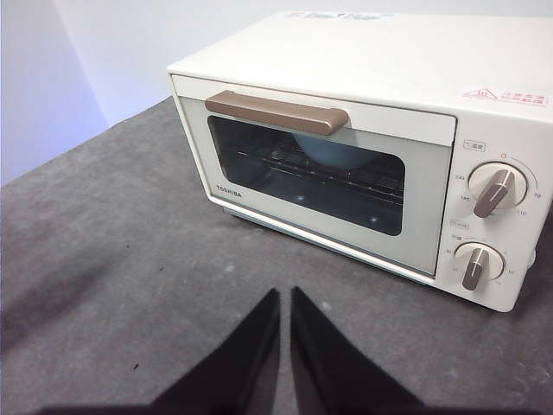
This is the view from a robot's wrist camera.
depth of pixel (401, 354)
Report lengths in m.

0.343 m.

So how far away from us is pixel (382, 293) in this picture, in m?

0.396 m.

nearer the camera? pixel (7, 202) or pixel (515, 129)

Pixel (515, 129).

What's the distance to pixel (85, 268) from the camera position, in m?

0.487 m.

For the log: distance between pixel (401, 354) and pixel (403, 300), in m?

0.058 m.

From this vantage point, how far off is pixel (400, 82), in m?

0.295 m.

Please determine how far apart pixel (7, 202) and pixel (515, 129) are. Report lengths in m.

0.715 m.

